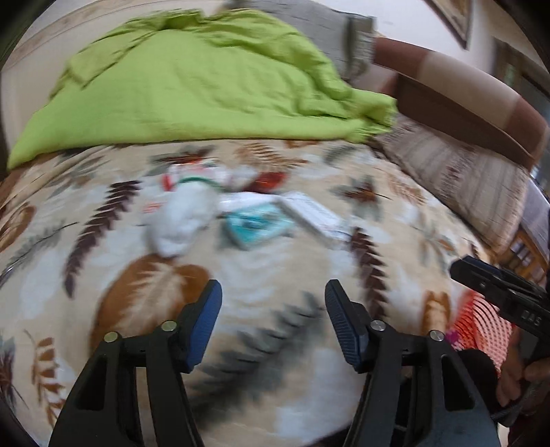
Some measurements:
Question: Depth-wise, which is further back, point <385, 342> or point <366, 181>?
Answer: point <366, 181>

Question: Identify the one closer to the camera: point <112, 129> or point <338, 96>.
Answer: point <112, 129>

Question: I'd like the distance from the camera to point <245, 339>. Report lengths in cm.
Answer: 17.6

